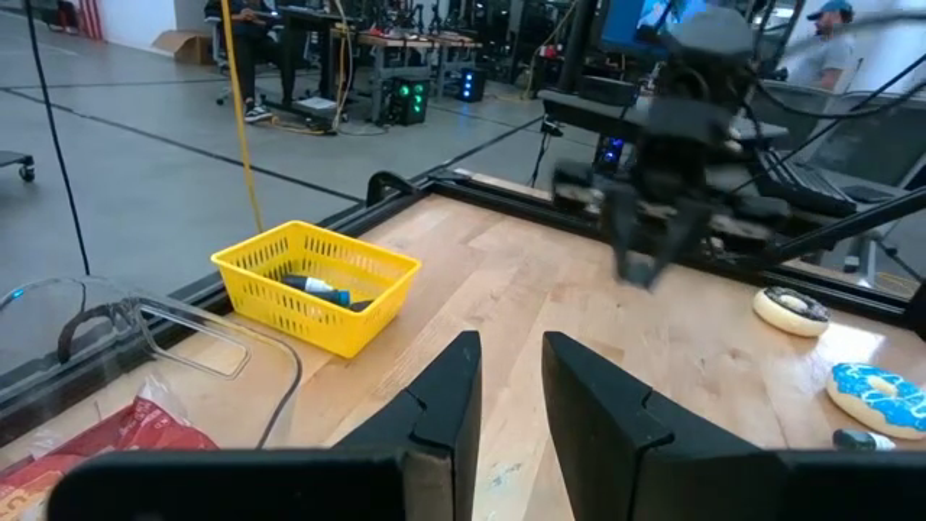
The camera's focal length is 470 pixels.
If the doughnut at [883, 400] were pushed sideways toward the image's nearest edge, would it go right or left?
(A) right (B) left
A
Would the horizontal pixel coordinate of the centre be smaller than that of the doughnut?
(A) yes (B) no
A
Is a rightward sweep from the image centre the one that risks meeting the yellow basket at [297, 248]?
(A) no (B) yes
A
